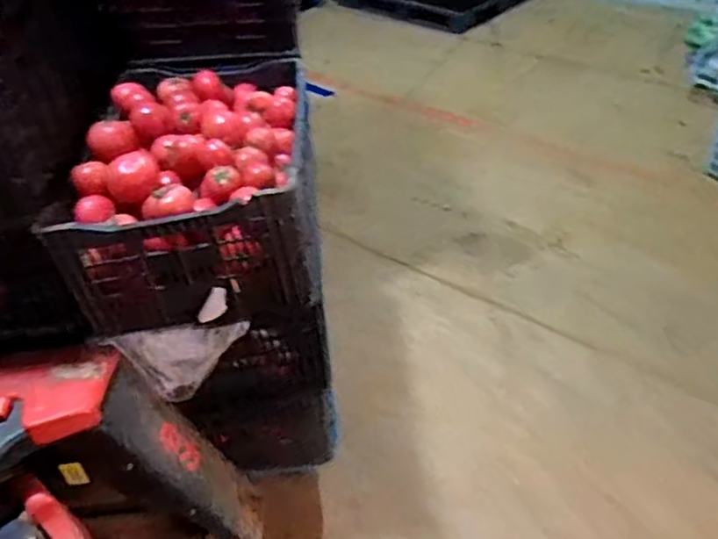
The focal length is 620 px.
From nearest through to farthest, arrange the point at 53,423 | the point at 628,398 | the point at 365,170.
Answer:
the point at 53,423 < the point at 628,398 < the point at 365,170

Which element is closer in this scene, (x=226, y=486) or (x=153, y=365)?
(x=153, y=365)

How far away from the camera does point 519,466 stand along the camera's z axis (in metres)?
1.46

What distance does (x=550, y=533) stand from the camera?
1316 millimetres

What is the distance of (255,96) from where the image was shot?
1.24m

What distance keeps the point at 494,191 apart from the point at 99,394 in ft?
5.68

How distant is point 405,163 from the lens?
256.8 centimetres

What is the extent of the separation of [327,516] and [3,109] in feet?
3.46

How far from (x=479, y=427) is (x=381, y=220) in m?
1.20

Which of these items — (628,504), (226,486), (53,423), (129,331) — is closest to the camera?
(53,423)

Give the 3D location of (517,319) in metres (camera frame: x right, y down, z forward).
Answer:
(0.471, 0.148, 1.845)

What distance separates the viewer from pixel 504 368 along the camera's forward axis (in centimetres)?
170.1

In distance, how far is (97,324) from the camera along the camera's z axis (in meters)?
1.00

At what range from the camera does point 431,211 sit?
2.41 m

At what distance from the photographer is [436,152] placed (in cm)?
251.0

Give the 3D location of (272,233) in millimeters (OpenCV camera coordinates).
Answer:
(-133, -56, 957)

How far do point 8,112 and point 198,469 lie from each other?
2.229 feet

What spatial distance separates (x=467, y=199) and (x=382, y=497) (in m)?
1.27

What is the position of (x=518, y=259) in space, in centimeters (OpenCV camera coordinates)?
(53.0, -3.4, 206.2)

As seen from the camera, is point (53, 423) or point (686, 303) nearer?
point (53, 423)

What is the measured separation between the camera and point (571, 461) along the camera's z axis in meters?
1.44

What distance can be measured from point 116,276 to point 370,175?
70.90 inches

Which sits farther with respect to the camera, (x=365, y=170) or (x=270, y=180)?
(x=365, y=170)
